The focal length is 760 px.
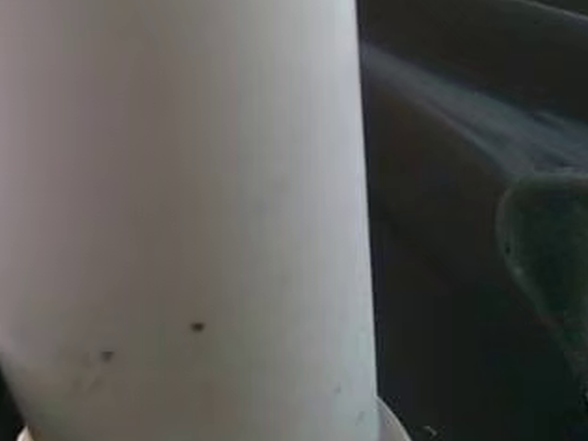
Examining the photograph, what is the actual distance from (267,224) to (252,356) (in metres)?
0.011

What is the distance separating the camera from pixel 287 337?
0.062 m

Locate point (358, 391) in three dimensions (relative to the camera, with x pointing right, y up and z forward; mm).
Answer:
(6, -16, 76)

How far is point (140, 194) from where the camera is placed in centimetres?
5.4

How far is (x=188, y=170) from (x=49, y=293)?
16 millimetres

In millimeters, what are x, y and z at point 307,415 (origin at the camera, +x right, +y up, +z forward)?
(1, -17, 68)

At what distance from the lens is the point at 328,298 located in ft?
0.212

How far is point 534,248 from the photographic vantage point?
9.2 cm

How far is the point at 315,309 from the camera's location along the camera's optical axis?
64 mm

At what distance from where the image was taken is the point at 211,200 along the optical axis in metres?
0.055

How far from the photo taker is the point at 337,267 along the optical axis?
66 mm

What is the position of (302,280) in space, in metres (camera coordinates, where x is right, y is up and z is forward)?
(0.001, -0.005, 0.061)

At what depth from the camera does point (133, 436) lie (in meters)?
0.066

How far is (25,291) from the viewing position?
6.1 cm
